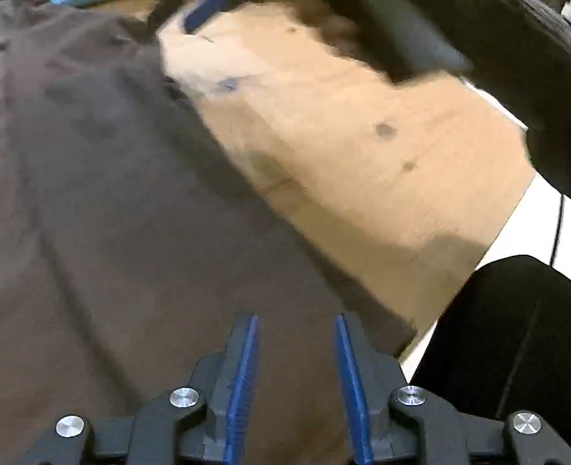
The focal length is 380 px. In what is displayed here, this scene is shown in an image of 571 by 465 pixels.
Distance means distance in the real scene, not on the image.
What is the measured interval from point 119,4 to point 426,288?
16.44 inches

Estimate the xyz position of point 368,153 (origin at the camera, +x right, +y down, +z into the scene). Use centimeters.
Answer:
(6.7, -6.3, 29.9)

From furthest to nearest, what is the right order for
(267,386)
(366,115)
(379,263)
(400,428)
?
(366,115)
(379,263)
(267,386)
(400,428)

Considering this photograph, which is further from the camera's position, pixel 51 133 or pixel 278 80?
pixel 278 80

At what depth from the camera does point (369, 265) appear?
0.239 m

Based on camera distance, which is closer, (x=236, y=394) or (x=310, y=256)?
(x=236, y=394)

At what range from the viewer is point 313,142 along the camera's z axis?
0.293 metres

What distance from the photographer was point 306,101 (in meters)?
0.322

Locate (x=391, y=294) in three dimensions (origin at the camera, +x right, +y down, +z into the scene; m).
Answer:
(0.066, 0.039, 0.231)

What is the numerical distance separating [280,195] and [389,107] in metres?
0.165

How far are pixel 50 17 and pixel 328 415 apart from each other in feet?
1.363

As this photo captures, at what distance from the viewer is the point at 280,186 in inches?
10.25

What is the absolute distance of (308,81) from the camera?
1.116 feet

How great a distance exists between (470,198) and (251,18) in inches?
12.34

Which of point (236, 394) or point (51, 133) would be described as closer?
point (236, 394)

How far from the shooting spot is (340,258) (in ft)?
0.779

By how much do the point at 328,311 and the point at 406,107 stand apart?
24.1cm

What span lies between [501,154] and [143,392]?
382mm

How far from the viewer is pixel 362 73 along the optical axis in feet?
1.219

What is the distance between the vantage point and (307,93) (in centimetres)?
32.9

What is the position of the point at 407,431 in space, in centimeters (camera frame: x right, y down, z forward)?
(2.6, 4.3, 7.2)

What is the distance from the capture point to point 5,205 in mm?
186

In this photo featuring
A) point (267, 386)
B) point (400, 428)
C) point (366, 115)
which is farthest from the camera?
point (366, 115)
